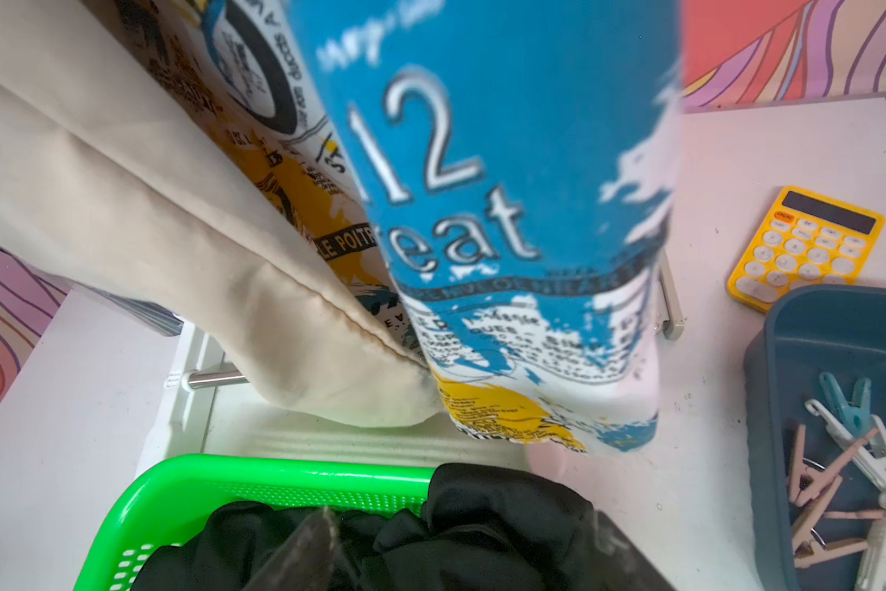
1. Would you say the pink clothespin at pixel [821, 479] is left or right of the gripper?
right
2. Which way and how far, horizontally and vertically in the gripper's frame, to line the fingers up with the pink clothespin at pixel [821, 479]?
Shift 27.7 cm right and 13.2 cm down.
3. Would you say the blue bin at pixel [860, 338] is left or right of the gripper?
right
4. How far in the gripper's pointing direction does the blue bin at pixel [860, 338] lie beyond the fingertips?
22.0 cm more.
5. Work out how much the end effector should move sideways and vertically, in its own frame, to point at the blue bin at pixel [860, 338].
Go 35.2 cm right and 6.3 cm down.
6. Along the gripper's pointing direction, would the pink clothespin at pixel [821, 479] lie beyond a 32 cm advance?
no
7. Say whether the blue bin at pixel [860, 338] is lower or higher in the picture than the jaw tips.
In the picture, the blue bin at pixel [860, 338] appears higher than the jaw tips.
